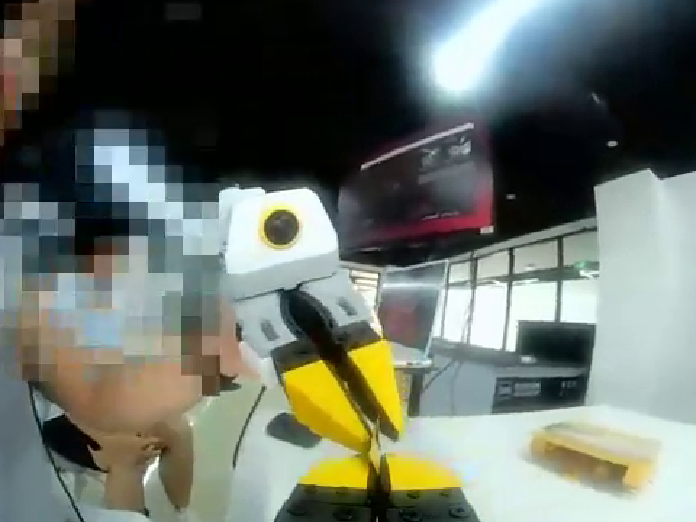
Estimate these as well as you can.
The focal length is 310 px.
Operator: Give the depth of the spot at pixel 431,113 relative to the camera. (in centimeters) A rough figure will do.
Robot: I'd estimate 229 centimeters.
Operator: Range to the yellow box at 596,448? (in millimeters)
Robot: Roughly 297 millimeters from the viewpoint.
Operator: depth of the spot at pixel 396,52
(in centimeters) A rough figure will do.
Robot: The camera is 176 centimeters from the spot at pixel 396,52.
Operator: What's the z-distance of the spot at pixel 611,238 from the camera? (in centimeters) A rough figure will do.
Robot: It's 203 centimeters away.
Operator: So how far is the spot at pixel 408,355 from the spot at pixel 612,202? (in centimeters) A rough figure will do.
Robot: Close to 278 centimeters.
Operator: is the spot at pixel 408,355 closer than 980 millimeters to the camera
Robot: yes
